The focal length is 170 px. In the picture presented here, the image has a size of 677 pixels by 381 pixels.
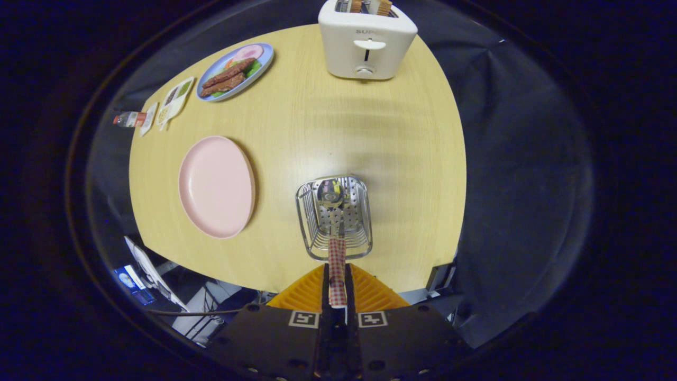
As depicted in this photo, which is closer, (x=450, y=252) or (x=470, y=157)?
(x=450, y=252)

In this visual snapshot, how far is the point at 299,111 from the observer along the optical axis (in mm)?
255

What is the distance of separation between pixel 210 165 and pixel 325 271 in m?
0.31

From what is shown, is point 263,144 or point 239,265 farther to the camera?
point 239,265

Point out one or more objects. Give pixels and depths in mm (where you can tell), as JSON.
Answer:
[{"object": "pink plate", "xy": [216, 185], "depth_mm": 260}, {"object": "wire holder", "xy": [357, 217]}]

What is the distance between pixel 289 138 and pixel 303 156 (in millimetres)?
45

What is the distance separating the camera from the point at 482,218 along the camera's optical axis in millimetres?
329

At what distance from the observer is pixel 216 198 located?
263mm

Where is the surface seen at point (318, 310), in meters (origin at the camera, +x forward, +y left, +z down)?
(0.071, 0.013, 0.074)

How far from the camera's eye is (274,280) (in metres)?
0.29

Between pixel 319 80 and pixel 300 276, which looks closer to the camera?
pixel 319 80

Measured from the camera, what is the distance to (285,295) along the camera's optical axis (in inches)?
3.29

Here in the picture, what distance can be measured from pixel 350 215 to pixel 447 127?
10.62 inches

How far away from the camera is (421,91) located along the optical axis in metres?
0.25

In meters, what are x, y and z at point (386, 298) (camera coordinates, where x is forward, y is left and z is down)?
(0.083, -0.027, 0.074)

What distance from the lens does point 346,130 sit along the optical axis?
0.26 metres

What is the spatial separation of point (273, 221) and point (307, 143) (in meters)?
0.16

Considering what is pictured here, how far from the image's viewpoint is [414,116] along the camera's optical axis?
25.9 centimetres
